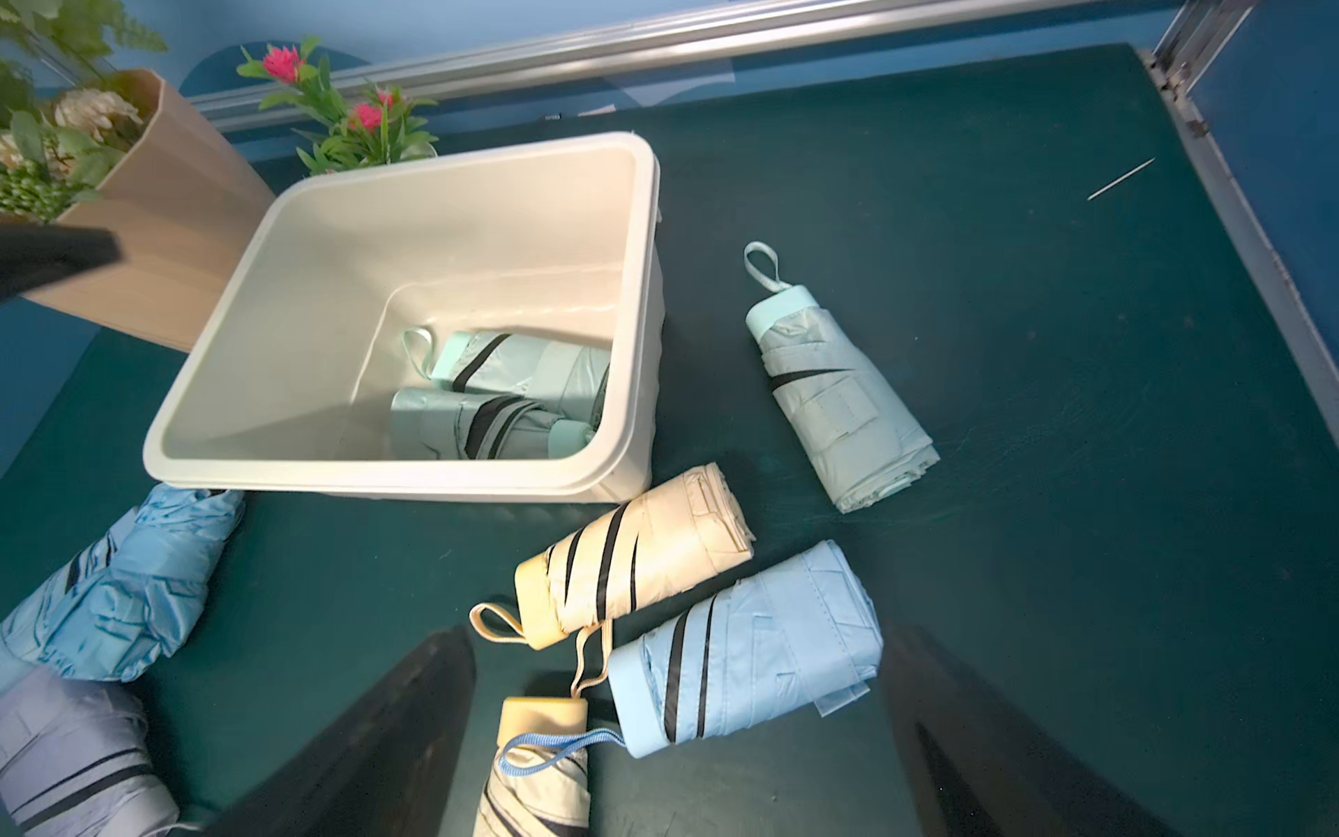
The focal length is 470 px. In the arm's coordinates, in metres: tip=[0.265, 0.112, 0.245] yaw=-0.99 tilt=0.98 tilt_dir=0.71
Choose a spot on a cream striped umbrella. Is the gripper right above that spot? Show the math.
Cream striped umbrella: pixel (637, 551)
Going straight down, the gripper lands at: (738, 678)
Offset right in the picture ~ -0.060 m
Offset up in the picture ~ 0.067 m
Picture right, in the arm's axes = (cos(yaw), sin(yaw)) = (cos(-0.99), sin(-0.99)) = (0.549, -0.836)
Picture up, in the arm's axes = (-sin(yaw), cos(yaw)) = (0.836, 0.549)
Move = offset right * picture right + offset up * picture up = -0.060 * (0.549, -0.836) + 0.067 * (0.836, 0.549) = (0.023, 0.087) m
New position = tip + move = (0.265, 0.112) + (0.023, 0.087) = (0.288, 0.199) m
Distance to move = sqrt(0.023**2 + 0.087**2) = 0.090 m
Lined up (within 0.02 m)? 0.090 >= 0.02, so no
